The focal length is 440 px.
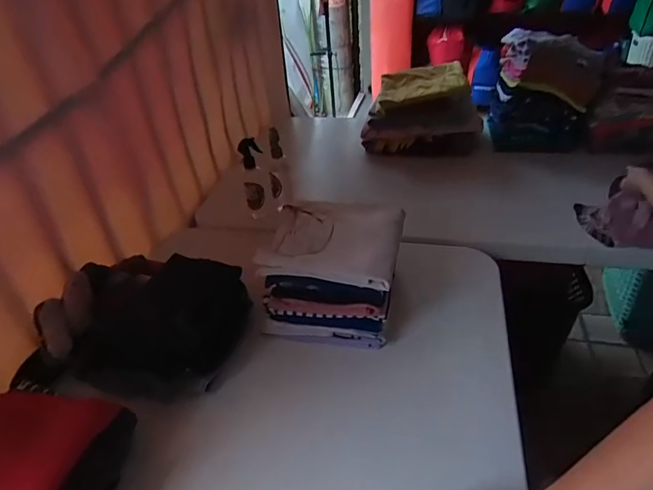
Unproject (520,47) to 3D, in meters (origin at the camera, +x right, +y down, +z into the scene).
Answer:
(0.522, -0.530, 1.181)

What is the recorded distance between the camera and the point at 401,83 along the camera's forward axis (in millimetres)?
1287

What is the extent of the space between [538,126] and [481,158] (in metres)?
0.17

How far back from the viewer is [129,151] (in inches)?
36.72

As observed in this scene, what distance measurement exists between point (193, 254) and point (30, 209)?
0.43 metres

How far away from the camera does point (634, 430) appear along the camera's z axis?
1.202ft

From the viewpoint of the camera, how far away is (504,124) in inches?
48.72

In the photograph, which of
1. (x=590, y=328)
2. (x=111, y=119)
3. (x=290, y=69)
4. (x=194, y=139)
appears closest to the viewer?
(x=111, y=119)

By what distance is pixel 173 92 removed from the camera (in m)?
1.07

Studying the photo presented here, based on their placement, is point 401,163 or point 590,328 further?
point 590,328

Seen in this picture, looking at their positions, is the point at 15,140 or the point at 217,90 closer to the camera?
the point at 15,140

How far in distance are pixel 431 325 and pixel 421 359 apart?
6.6cm

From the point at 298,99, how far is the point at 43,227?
4.456ft

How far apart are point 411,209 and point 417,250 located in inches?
22.74

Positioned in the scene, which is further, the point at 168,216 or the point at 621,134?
the point at 621,134

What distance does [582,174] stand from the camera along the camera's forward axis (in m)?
1.34

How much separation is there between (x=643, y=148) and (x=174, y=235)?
1327 millimetres

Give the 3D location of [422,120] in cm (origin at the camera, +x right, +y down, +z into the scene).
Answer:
(27.1, -35.4, 124.5)

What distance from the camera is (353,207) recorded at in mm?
828

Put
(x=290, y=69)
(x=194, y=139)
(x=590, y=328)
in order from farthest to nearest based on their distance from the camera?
(x=290, y=69), (x=590, y=328), (x=194, y=139)

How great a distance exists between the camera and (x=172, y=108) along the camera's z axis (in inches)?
41.98

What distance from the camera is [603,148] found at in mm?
1254

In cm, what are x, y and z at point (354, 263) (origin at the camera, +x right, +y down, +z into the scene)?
(4.2, 2.8, 65.5)
